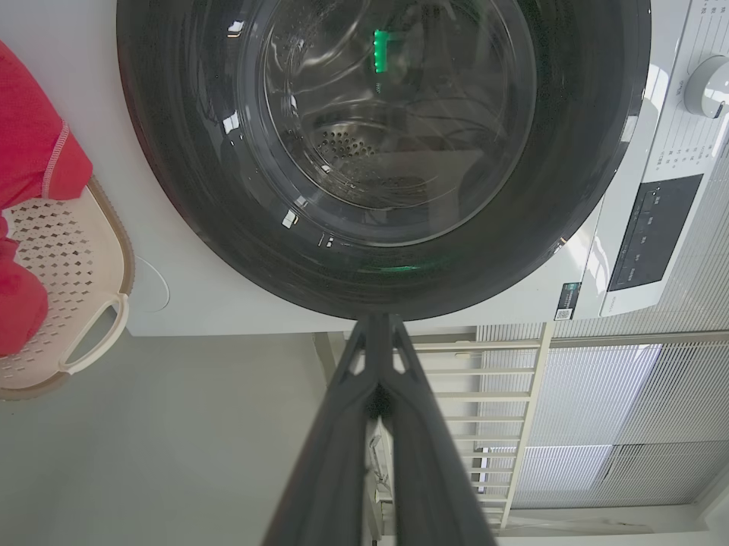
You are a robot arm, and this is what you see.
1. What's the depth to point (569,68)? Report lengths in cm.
~32.1cm.
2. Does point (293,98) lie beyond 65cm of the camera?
No.
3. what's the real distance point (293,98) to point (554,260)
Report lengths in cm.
~35.0cm.
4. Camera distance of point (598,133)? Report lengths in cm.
~33.3cm.
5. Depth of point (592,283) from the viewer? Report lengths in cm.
~43.3cm.
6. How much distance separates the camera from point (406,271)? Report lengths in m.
~0.476m.
